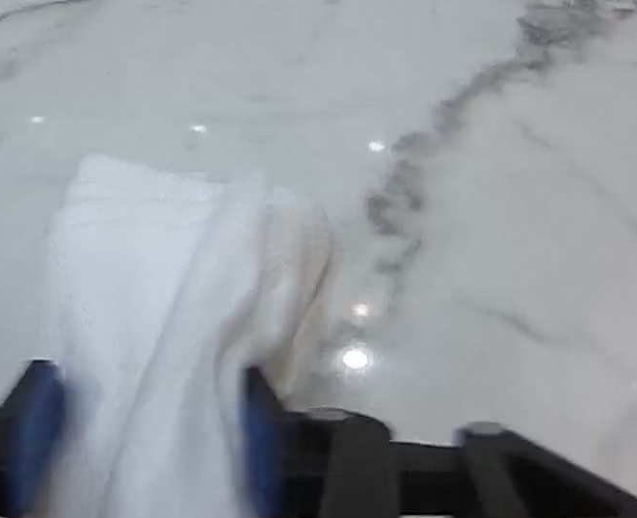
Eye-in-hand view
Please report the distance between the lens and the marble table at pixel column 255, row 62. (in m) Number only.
0.279
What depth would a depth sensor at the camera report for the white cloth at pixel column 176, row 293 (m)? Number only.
0.137
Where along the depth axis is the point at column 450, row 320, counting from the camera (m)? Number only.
0.195
